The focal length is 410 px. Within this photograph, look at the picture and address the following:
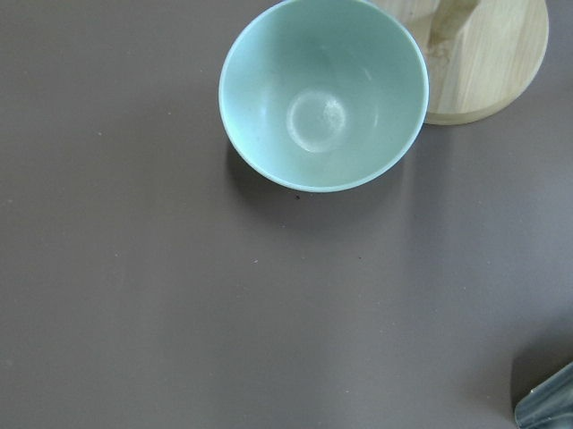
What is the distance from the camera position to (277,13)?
0.279 metres

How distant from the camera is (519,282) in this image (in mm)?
301

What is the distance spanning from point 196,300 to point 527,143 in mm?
278

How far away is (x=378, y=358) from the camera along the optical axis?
30.2cm

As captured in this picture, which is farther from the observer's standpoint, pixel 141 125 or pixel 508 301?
pixel 141 125

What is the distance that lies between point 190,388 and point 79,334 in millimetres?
97

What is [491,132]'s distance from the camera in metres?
0.314

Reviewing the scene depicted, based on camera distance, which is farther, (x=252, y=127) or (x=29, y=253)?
(x=29, y=253)

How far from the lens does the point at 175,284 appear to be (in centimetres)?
31.9

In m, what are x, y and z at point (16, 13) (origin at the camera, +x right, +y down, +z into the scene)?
(-0.234, -0.173, 0.355)

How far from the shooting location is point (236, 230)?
321 millimetres

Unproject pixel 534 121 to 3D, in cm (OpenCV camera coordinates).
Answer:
(18.7, -6.9, 31.3)

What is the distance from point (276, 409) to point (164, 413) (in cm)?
8.4

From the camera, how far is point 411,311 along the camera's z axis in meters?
0.304

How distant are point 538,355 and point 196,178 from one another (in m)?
0.284

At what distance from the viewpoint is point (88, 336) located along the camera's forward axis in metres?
0.320

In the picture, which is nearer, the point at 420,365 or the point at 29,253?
the point at 420,365

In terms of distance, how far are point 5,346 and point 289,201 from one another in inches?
9.88

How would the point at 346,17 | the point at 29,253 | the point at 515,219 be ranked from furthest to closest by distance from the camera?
the point at 29,253 > the point at 515,219 > the point at 346,17

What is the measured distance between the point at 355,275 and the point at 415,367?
78 millimetres

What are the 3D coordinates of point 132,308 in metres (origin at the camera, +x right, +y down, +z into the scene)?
(-0.120, 0.074, 0.320)

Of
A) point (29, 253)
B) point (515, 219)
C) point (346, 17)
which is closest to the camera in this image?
point (346, 17)

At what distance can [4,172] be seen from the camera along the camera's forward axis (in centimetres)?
34.0
